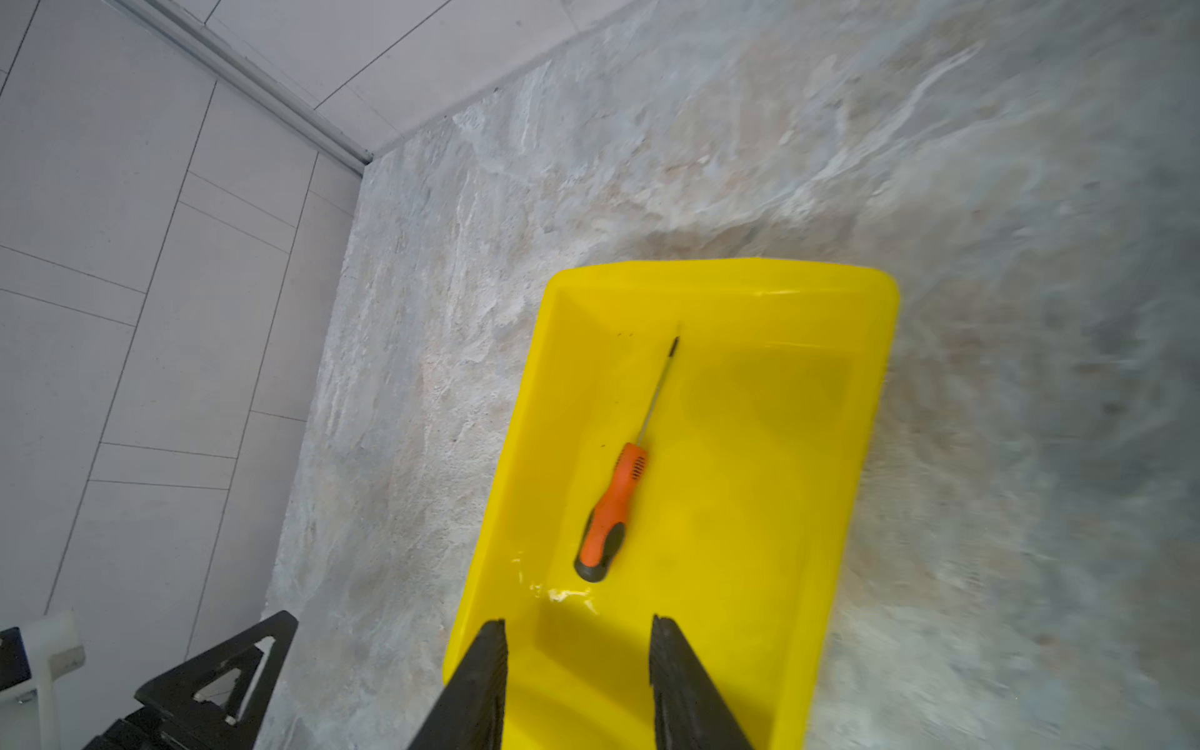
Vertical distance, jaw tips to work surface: 0.177 m
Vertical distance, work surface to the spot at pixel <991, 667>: 0.000 m
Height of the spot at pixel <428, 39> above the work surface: 0.070 m
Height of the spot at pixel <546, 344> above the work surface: 0.073 m
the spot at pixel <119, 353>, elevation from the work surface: 0.181 m
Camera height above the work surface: 0.263 m
